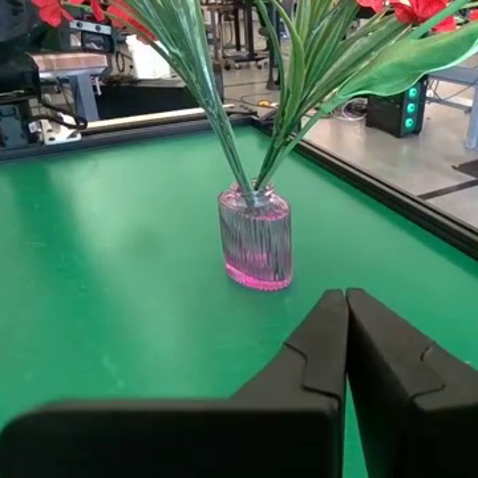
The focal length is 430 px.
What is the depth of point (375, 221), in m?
0.453
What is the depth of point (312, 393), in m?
0.058
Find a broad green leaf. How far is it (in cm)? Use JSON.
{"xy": [410, 57], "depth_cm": 22.6}
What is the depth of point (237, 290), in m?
0.348
